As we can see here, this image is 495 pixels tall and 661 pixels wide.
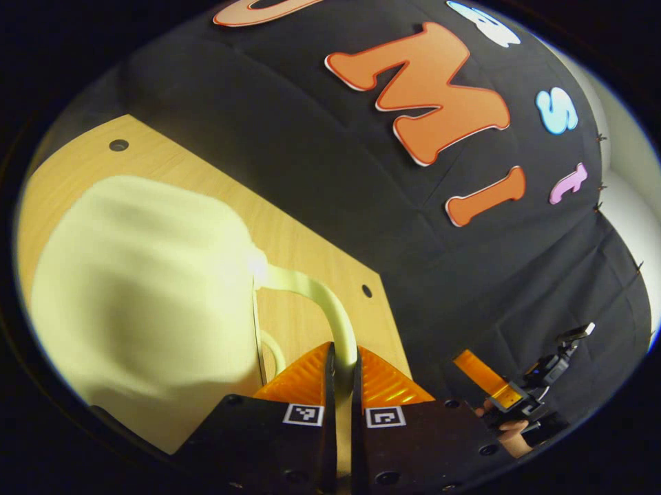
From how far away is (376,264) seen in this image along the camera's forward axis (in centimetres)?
81.1

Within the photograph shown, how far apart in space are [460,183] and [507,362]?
0.944m

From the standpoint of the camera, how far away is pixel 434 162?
443 mm

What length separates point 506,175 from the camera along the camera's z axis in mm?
431

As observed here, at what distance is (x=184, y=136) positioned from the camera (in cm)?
37.4

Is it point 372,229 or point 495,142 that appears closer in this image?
point 495,142

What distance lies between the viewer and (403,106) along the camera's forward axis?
1.098 feet

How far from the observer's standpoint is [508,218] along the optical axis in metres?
0.541

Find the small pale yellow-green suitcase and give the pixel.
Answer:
[140,288]

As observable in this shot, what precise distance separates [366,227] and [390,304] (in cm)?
37.7

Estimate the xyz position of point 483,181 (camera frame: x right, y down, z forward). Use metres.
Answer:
(0.410, -0.207, 0.462)

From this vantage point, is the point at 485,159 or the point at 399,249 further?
the point at 399,249

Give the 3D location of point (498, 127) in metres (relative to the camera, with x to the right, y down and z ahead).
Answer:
(0.384, -0.325, 0.318)

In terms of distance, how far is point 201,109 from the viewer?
319 mm

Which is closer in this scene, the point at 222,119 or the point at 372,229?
the point at 222,119

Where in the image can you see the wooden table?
(292,233)

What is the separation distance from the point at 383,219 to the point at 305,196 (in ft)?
0.828

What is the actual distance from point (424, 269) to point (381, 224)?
248mm

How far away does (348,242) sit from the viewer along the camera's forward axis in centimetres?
78.1
